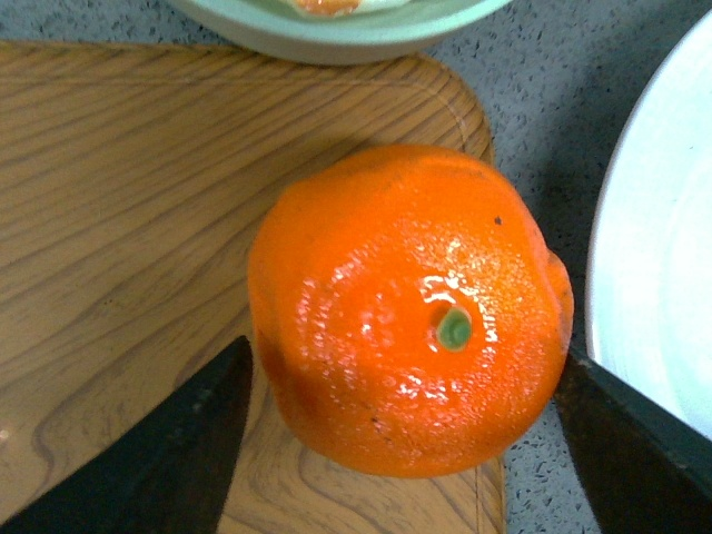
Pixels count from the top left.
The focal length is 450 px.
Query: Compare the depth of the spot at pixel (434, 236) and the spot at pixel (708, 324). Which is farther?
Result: spot at pixel (708, 324)
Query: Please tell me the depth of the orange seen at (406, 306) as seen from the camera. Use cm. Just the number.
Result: 7.9
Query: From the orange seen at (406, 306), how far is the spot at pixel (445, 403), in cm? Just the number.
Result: 2.0
